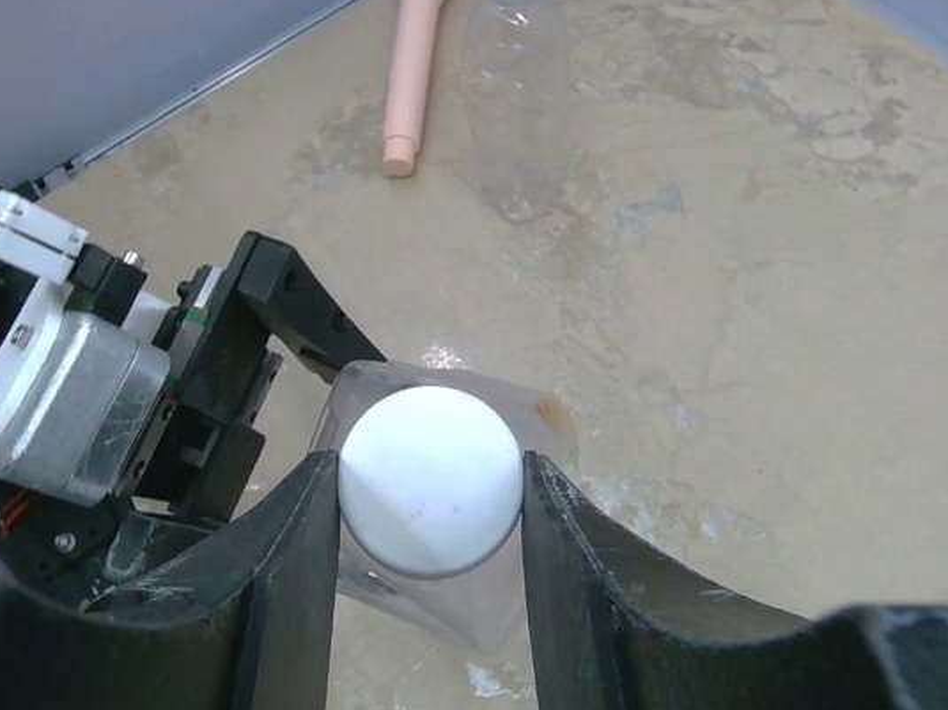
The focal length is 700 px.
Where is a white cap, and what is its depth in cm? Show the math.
Position in the image: (431, 464)
Edge pixels: (430, 386), (430, 578)
Span in the image = 578 - 386 = 192 px
Real span ≈ 3.8 cm
Depth = focal length * real span / span in the image = 700 * 3.8 / 192 = 13.9 cm
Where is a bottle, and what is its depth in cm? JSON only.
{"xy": [518, 39], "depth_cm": 39.7}
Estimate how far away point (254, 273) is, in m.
0.225
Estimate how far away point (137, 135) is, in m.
0.654
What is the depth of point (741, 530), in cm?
43.3
